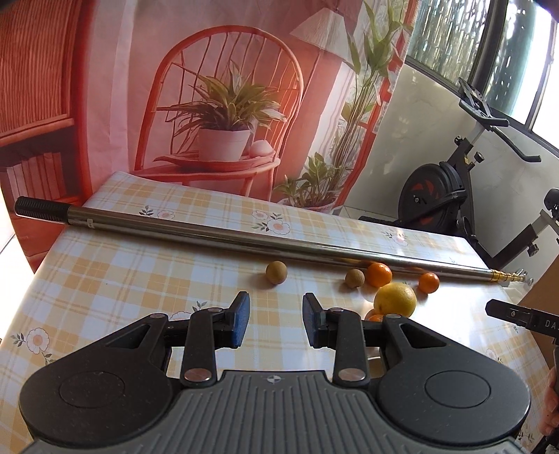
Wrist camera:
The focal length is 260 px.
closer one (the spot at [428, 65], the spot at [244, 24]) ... The spot at [244, 24].
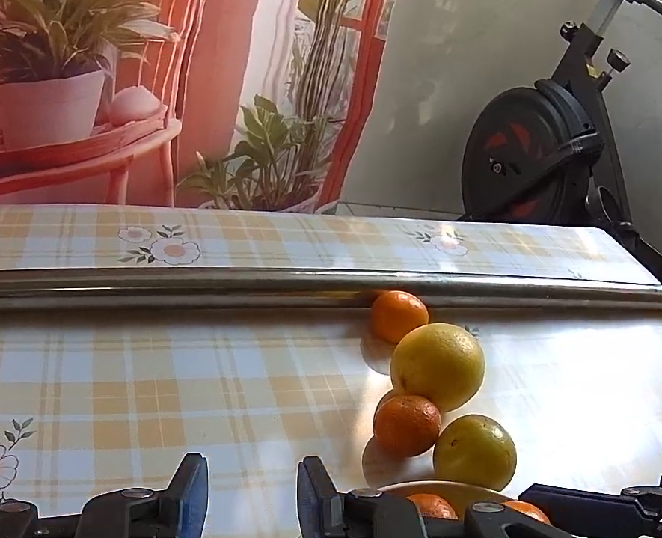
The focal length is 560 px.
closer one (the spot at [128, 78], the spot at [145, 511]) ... The spot at [145, 511].
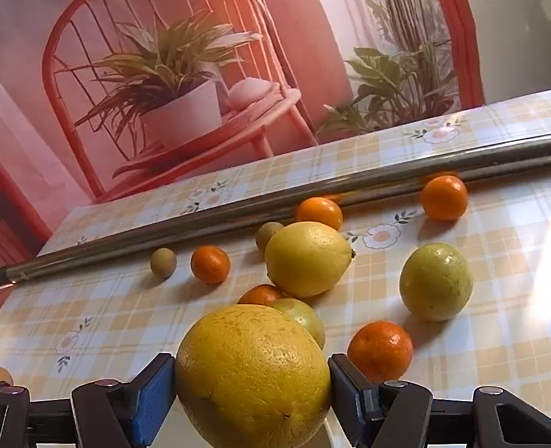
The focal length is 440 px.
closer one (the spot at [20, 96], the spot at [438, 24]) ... The spot at [20, 96].
